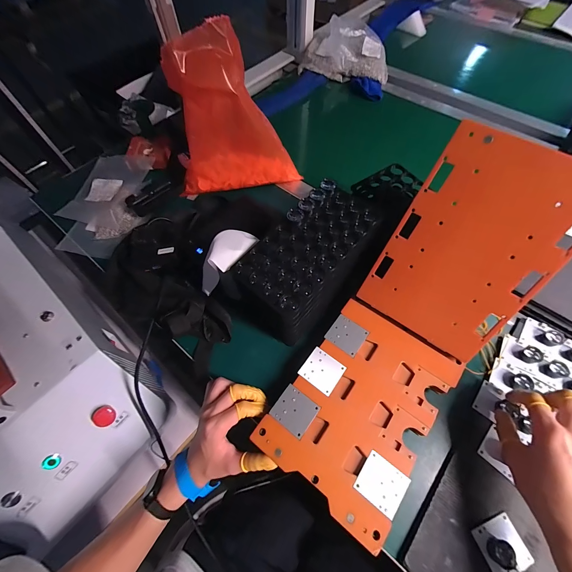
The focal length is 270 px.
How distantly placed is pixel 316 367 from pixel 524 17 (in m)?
1.238

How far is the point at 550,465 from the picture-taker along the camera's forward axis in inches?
10.16

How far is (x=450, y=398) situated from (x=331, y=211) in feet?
0.976

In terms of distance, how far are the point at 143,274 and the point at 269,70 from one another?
2.328 feet

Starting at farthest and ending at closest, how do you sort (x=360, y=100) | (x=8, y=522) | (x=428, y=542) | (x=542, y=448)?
(x=360, y=100)
(x=8, y=522)
(x=428, y=542)
(x=542, y=448)

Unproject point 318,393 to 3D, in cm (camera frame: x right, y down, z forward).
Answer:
(4.1, 13.6, 34.3)

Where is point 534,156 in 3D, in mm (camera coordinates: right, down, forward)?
(242, -126, 264)

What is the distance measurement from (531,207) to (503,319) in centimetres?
12.5

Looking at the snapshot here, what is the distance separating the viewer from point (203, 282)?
411 millimetres

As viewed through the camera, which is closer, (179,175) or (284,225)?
(284,225)

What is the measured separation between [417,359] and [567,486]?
6.45 inches

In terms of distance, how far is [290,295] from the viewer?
0.313 m

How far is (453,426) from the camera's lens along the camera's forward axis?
35.0 cm

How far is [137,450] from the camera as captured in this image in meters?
0.463

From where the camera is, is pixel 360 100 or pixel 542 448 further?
pixel 360 100

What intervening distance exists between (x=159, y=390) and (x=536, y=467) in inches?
21.20

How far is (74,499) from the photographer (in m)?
0.415

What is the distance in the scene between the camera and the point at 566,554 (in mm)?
232

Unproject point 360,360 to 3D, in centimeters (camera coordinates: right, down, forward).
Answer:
(9.9, 9.9, 36.2)

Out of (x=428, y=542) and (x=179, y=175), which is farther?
(x=179, y=175)

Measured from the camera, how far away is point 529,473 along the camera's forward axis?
270 mm

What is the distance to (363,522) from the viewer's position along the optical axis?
28.3 cm

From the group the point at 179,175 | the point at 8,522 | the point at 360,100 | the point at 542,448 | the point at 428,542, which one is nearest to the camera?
the point at 542,448
